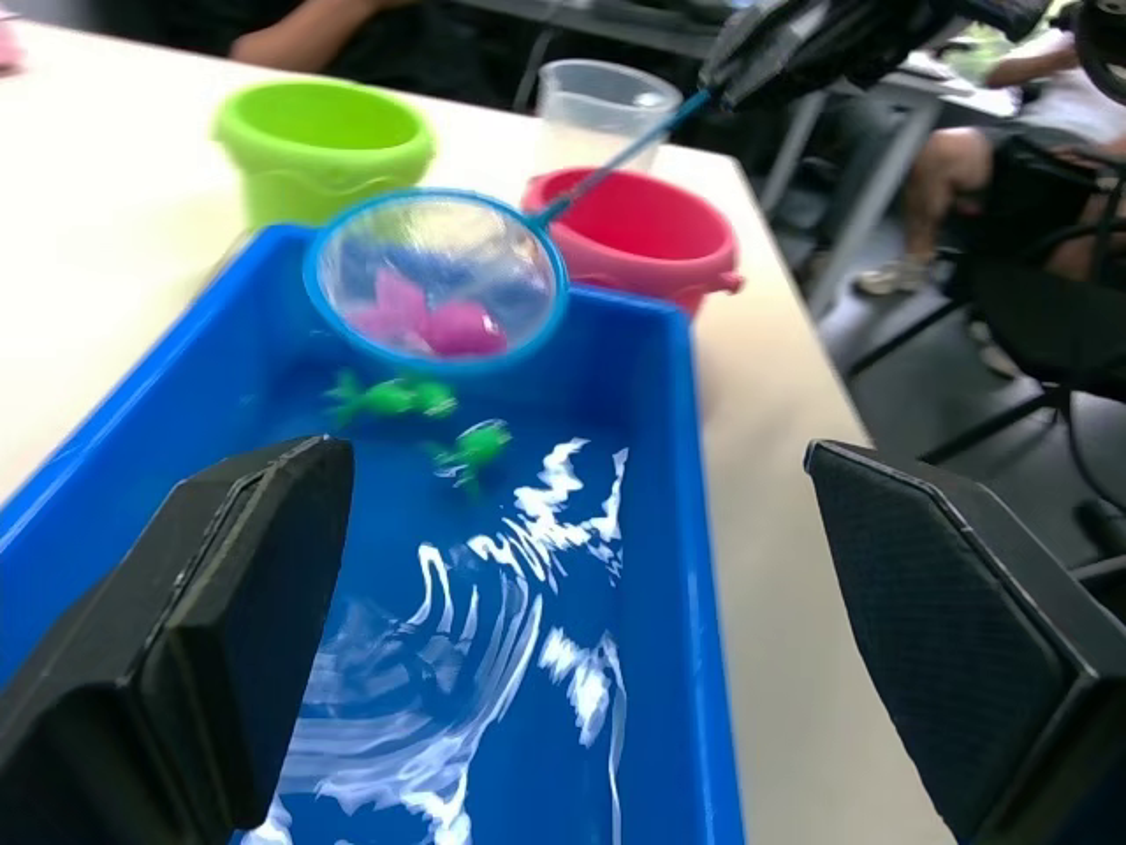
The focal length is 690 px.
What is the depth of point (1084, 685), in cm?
5.4
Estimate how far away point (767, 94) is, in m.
0.270
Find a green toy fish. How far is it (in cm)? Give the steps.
Position in the image: (479, 448)
Edges: (450, 475), (486, 421)
Span in pixels = sqrt((486 - 450)^2 + (475 - 421)^2) = 65 px
Physical span ≈ 2.8 cm
Depth = focal length * physical span / span in pixels = 690 * 2.8 / 65 = 29.7 cm
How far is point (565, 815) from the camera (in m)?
0.193
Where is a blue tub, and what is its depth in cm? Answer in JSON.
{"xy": [518, 678], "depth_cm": 22.5}
